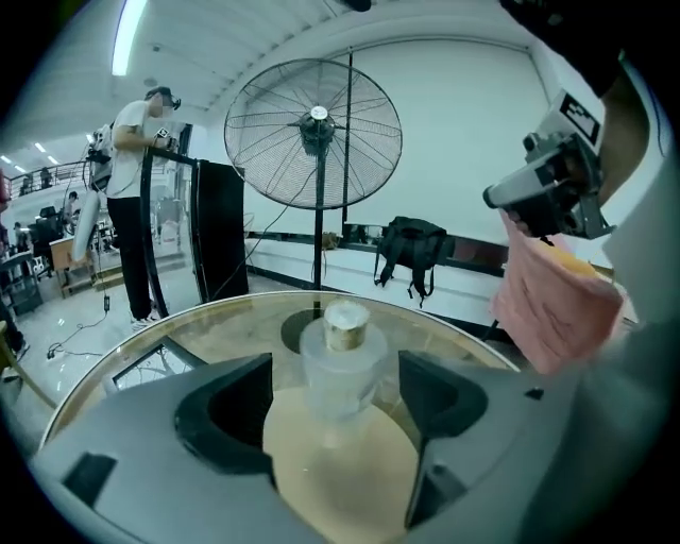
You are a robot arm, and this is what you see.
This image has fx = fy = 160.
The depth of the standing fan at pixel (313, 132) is 56.3 centimeters.
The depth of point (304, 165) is 61.9 centimeters.
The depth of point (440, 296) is 106.5 centimeters.
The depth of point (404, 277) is 110.8 centimeters.
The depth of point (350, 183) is 64.3 centimeters.
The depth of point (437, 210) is 109.3 centimeters.
